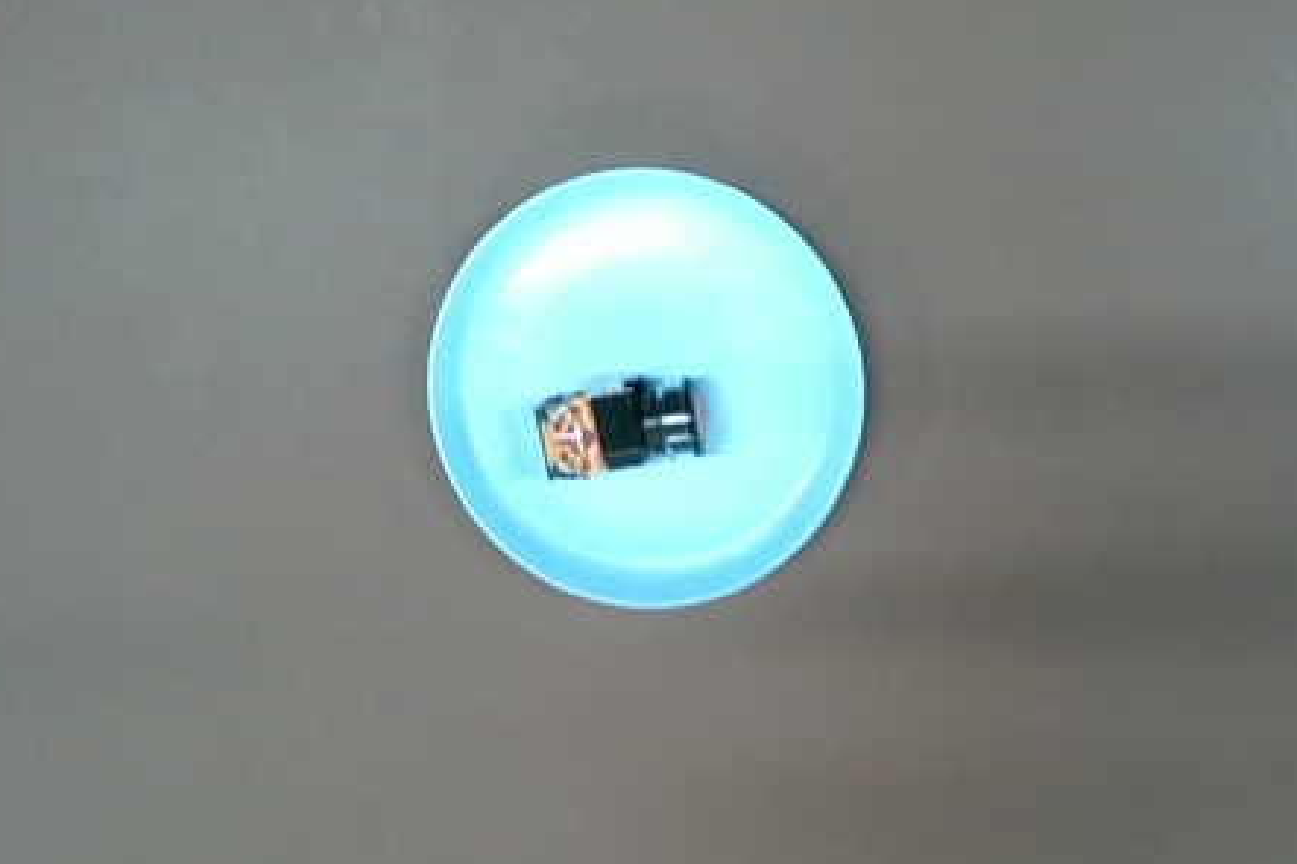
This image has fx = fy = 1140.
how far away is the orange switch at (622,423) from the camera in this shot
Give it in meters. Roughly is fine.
0.47 meters
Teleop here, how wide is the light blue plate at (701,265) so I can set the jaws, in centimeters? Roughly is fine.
19 centimeters
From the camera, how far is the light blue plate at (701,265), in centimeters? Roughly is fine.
48 centimeters
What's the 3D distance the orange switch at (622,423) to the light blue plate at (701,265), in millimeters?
75 millimeters
